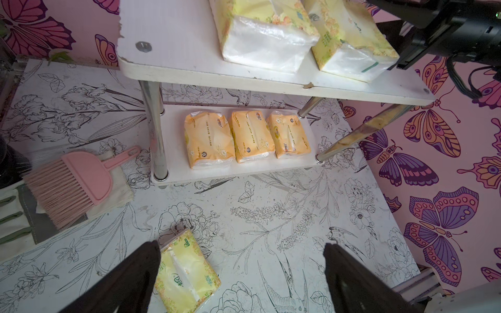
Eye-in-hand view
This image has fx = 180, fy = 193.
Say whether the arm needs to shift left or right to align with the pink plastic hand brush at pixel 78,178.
left
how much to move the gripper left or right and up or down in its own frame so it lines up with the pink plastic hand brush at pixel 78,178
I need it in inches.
left: 13.4in / down: 4.7in
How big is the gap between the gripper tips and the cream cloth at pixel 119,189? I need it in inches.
approximately 15.9in
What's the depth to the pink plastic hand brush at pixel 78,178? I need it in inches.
approximately 14.3in
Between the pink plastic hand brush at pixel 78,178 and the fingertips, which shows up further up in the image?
the pink plastic hand brush at pixel 78,178
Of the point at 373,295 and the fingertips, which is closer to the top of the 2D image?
the fingertips
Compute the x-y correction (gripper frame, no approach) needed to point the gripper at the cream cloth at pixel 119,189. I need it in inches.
left: 10.8in / down: 6.2in
